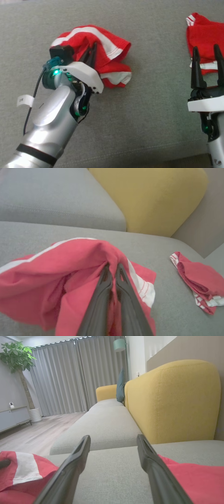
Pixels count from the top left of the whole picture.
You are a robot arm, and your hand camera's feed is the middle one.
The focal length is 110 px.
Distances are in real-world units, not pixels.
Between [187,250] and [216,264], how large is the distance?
17.43 inches

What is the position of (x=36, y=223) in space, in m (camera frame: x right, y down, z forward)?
(-0.266, -0.102, 0.403)

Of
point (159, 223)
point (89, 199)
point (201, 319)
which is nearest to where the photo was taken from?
point (201, 319)

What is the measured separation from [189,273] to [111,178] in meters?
0.811

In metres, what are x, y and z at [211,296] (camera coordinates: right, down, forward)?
(0.244, 0.108, 0.263)

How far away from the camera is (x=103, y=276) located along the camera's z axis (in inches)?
3.27

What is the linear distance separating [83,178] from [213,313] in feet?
2.919

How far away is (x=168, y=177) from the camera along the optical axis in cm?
47.0

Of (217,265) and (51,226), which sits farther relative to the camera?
(217,265)

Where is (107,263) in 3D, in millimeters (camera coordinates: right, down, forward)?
(-4, 10, 100)

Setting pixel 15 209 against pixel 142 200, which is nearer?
pixel 15 209

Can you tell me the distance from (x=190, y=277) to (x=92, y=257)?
306 mm

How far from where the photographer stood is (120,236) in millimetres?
383

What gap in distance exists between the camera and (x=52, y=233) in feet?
0.903

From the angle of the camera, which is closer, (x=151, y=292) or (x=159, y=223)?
(x=151, y=292)

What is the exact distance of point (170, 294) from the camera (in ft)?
0.829

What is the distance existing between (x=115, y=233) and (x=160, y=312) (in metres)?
0.267

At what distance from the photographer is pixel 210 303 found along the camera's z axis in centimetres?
25.7

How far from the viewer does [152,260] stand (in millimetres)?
322

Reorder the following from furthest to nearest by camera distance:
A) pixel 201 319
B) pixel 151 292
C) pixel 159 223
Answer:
pixel 159 223, pixel 201 319, pixel 151 292

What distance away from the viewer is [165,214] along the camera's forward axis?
563mm

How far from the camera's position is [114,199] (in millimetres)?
778

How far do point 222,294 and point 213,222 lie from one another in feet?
1.475
